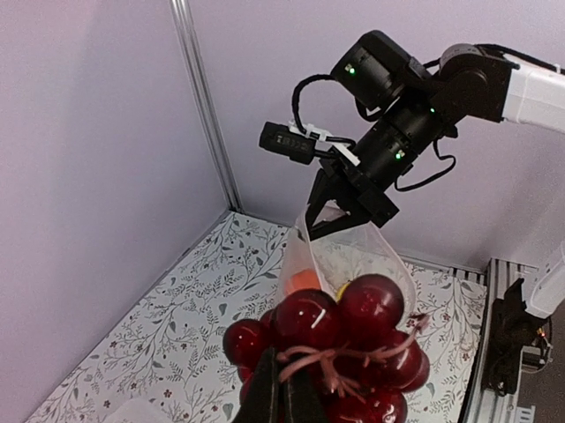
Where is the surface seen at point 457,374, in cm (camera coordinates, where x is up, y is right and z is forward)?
(-29.0, 30.7, 40.3)

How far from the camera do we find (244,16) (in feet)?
1.773

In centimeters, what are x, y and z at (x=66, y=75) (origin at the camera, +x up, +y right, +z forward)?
(24.4, -39.2, 42.1)

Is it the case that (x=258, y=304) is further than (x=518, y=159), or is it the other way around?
(x=258, y=304)

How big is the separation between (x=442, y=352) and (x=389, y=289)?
49.8 centimetres

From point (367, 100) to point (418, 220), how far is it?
1.441 feet

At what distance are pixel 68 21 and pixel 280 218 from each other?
0.722 meters

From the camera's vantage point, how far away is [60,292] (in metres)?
0.488

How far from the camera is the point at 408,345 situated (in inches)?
3.41

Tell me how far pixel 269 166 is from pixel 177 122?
0.256 metres

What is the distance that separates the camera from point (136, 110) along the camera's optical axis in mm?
575

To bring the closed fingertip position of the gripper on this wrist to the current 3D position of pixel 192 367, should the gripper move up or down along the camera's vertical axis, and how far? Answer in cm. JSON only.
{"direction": "down", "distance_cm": 25.5}

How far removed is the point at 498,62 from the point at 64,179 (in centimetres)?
65.7

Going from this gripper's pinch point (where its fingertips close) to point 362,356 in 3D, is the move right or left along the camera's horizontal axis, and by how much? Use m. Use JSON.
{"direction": "right", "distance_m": 0.026}

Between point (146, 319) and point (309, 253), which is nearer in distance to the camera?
point (309, 253)

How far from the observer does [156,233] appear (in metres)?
0.693

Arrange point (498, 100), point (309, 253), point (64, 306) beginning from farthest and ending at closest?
1. point (64, 306)
2. point (309, 253)
3. point (498, 100)

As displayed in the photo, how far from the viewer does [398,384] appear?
8.3 cm

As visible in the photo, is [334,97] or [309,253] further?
[334,97]

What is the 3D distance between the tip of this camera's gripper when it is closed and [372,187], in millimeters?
201

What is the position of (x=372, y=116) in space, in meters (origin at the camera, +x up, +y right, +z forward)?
(0.096, 0.098, 0.297)

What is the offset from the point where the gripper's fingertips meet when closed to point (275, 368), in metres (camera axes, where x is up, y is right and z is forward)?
(0.005, -0.002, -0.015)

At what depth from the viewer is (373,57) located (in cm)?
25.1

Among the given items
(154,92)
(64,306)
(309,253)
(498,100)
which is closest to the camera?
(498,100)

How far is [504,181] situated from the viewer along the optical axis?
0.468 m

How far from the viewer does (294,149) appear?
27.6cm

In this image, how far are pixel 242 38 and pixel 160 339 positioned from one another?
669 mm
